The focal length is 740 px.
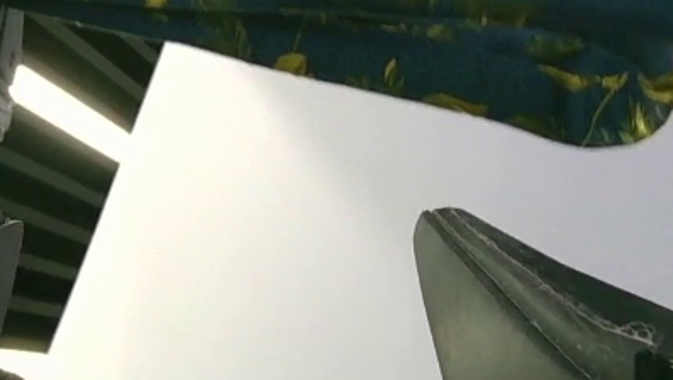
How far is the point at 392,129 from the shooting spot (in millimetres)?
857

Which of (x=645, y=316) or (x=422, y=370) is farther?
(x=422, y=370)

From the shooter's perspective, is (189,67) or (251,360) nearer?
(251,360)

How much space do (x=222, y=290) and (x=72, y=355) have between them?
0.703 feet

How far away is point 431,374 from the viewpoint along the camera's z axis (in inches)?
31.01

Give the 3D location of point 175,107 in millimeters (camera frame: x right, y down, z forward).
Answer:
(-210, -107, 938)

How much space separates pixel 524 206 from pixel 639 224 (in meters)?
0.107

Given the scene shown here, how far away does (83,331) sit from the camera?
89.7cm

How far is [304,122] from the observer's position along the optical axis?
0.886 meters

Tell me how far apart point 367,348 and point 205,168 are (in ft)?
0.947

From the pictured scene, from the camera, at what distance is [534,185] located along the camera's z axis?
2.644 feet

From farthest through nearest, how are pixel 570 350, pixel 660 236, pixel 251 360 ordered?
pixel 251 360 → pixel 660 236 → pixel 570 350

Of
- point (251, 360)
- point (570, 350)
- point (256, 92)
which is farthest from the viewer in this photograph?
point (256, 92)

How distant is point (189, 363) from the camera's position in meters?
0.853

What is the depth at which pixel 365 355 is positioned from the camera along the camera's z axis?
31.76 inches

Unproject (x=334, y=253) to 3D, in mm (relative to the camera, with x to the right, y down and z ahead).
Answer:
(-5, 70, 840)

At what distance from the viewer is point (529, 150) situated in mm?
815

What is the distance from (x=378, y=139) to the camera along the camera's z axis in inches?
33.77

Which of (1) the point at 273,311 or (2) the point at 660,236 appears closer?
(2) the point at 660,236

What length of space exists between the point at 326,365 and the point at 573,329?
74.5cm

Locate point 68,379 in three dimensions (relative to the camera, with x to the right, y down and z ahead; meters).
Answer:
(-0.330, 0.234, 0.890)

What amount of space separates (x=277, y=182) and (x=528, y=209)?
278mm

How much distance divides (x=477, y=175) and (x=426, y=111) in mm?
93
